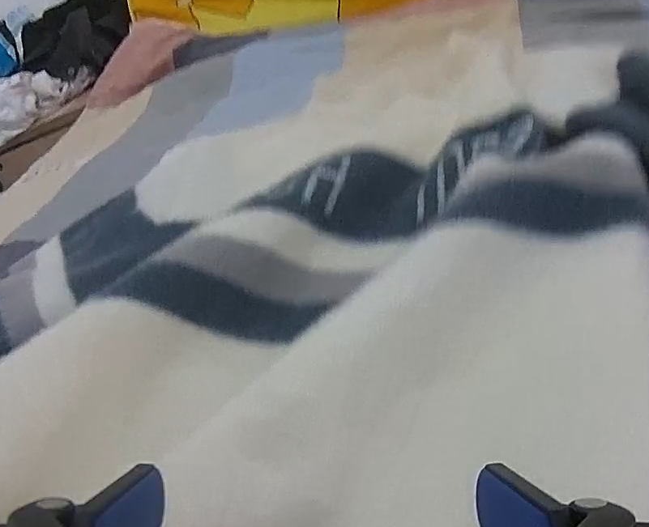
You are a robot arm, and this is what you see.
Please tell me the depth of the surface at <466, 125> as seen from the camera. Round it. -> 41 centimetres
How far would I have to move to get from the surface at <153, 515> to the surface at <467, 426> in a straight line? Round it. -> 14 centimetres
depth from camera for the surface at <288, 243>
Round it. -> 36 centimetres
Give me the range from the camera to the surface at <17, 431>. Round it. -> 27 centimetres
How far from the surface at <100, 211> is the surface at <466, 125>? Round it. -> 35 centimetres
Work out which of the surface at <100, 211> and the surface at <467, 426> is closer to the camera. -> the surface at <467, 426>
